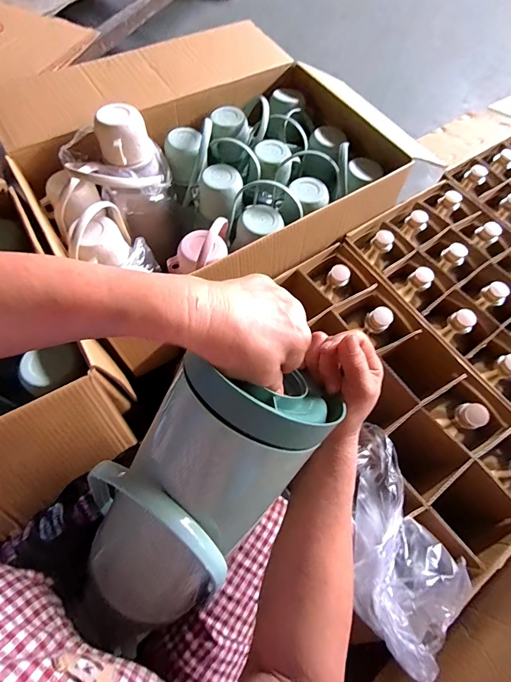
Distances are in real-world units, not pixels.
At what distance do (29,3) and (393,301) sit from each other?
1642 mm

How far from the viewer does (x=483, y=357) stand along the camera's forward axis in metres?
0.710

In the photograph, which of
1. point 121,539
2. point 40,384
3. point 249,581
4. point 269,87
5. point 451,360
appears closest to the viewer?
point 121,539

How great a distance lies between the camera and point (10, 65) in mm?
1008

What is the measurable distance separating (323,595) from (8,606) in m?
0.232

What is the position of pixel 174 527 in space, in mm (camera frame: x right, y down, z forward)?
(-63, 144, 266)

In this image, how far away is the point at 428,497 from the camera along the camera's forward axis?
55.6cm

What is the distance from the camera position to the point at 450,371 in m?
0.668

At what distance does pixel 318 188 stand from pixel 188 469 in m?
0.642

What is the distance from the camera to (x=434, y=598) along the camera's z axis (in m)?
0.461

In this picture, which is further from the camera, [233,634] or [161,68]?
[161,68]

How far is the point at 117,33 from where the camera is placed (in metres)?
1.253

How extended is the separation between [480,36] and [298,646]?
9.186ft

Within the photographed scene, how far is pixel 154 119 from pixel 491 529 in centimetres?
103.3

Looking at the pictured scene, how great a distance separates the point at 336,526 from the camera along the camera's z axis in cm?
29.8

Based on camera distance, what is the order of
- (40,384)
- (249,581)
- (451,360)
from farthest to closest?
(451,360) > (40,384) > (249,581)

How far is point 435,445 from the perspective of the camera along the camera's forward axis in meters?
0.697

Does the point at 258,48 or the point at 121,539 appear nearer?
the point at 121,539

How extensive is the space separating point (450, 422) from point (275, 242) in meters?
0.463

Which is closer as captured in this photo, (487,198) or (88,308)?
(88,308)

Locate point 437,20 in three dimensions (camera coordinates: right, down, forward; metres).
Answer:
(1.012, -1.783, 1.907)

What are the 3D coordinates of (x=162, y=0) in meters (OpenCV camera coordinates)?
(-0.373, -1.370, 1.381)

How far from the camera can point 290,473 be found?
29.8 centimetres
